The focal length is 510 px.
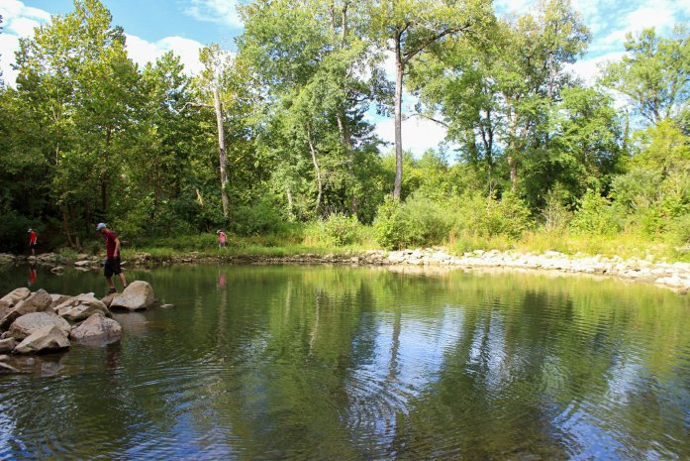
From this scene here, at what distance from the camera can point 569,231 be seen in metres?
25.2

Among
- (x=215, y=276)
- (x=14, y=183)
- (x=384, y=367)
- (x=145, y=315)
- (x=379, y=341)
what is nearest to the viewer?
(x=384, y=367)

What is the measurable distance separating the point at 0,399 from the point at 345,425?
3761 millimetres

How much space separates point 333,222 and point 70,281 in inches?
552

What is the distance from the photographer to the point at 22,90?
28.6 metres

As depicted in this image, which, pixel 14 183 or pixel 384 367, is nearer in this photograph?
pixel 384 367

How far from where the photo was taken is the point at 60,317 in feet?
28.8

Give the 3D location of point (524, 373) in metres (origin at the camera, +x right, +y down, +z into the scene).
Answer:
(2.37, 1.88, 6.71)

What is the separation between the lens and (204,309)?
11.0 m

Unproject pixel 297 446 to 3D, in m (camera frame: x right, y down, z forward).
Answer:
(-0.41, 1.88, 4.43)

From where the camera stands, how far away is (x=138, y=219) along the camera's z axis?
1040 inches

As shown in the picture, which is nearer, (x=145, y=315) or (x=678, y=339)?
(x=678, y=339)

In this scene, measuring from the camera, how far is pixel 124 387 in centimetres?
593

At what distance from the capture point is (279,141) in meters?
30.6

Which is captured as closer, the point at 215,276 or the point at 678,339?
the point at 678,339

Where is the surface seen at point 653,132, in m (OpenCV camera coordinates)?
(17.94, -5.69, 29.50)

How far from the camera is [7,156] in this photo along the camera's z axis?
2345cm

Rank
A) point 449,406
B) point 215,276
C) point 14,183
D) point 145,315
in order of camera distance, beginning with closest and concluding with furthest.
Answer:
point 449,406 → point 145,315 → point 215,276 → point 14,183

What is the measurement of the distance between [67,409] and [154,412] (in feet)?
2.95

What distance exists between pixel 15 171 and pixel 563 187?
98.9 feet

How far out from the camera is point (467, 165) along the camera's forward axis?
35.3 m

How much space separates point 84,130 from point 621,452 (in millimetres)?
27881

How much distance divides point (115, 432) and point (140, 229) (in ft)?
78.4
